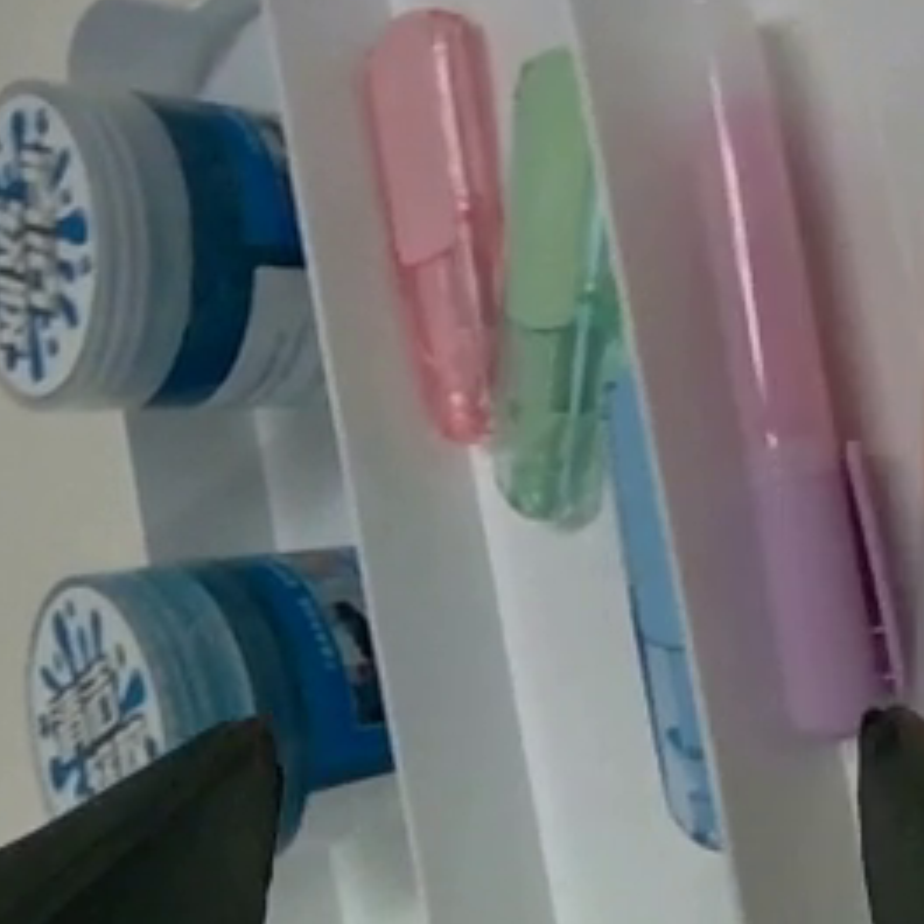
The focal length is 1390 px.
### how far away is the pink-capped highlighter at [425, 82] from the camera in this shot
Approximately 27.0 cm.

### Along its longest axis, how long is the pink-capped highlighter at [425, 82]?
8.5 cm end to end.

